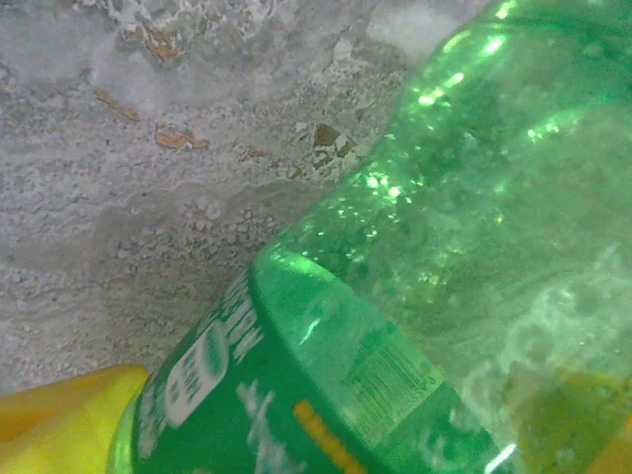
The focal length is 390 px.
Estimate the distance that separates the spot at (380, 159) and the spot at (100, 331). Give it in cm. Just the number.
8.2
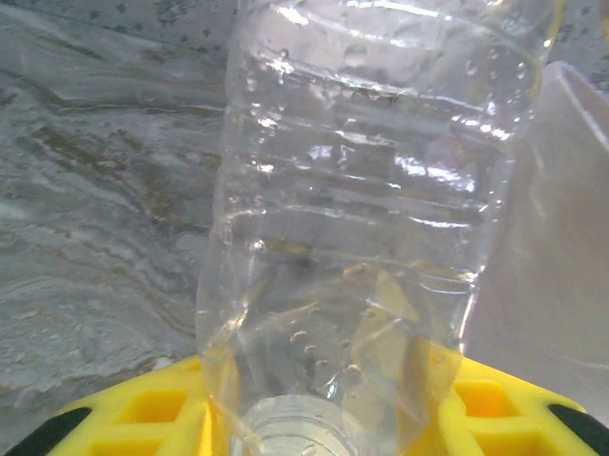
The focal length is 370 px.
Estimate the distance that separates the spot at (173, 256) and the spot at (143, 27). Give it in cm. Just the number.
34.6
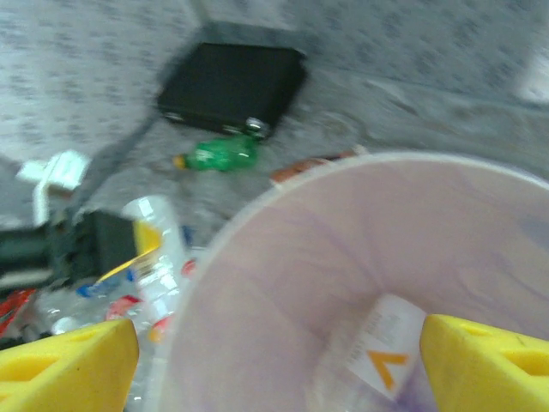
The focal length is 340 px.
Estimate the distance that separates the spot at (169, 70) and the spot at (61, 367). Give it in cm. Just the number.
88.0
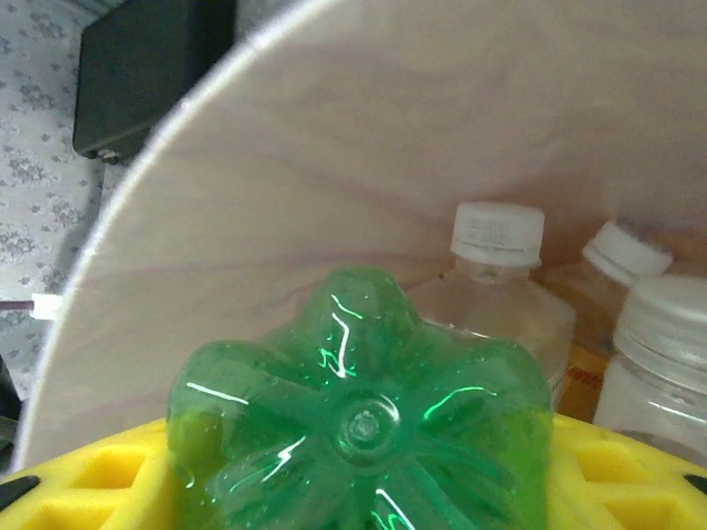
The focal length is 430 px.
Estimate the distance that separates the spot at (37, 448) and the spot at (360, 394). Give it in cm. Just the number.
11.2
